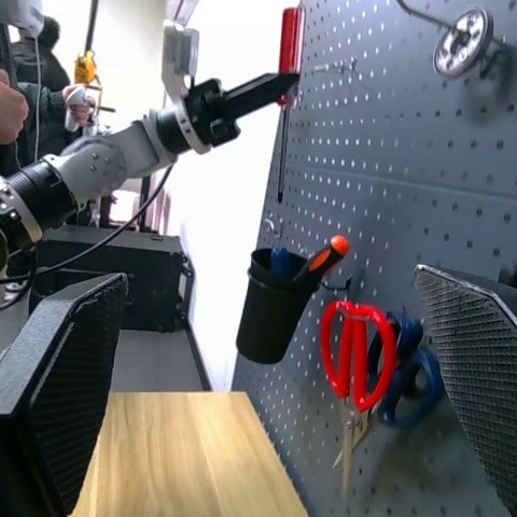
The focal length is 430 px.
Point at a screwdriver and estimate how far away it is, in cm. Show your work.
Pixel: (326, 259)
Endpoints: (303, 280), (345, 239)
Span in pixels = √((345 - 303)² + (280 - 239)²) = 59 px
Actual span ≈ 5.9 cm
Distance from the camera = focal length · actual span / span in pixels = 430 · 5.9 / 59 = 43.0 cm
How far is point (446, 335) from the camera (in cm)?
9.3
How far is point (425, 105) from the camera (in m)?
0.365
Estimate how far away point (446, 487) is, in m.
0.320
